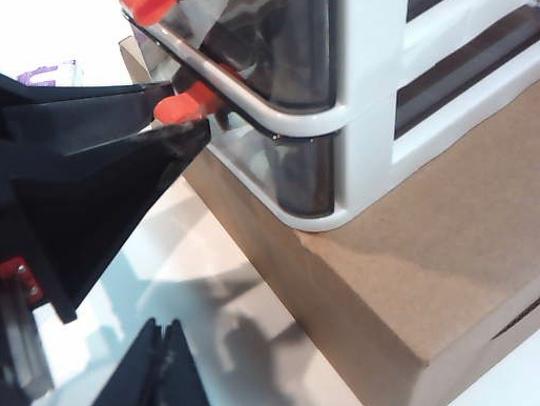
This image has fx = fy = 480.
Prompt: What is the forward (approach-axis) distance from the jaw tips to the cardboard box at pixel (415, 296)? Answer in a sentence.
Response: For the fingertips to be even with the cardboard box at pixel (415, 296), the arm must advance 4.6 centimetres.

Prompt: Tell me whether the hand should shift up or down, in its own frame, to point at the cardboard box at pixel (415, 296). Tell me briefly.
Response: Move down.

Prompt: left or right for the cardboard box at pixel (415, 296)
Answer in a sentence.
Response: The cardboard box at pixel (415, 296) is positioned to the gripper's right.

